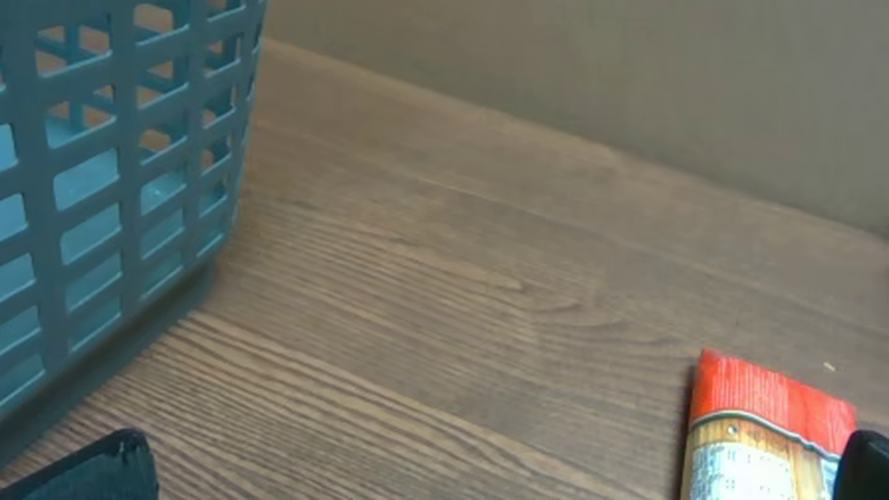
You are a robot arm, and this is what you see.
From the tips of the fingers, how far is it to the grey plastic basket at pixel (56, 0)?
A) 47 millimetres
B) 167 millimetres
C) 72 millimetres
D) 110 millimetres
B
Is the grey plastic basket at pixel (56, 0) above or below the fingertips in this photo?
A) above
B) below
A
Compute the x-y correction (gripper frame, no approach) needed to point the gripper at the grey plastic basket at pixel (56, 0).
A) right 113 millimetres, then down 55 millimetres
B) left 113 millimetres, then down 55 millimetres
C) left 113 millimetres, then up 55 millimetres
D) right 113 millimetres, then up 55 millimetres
C
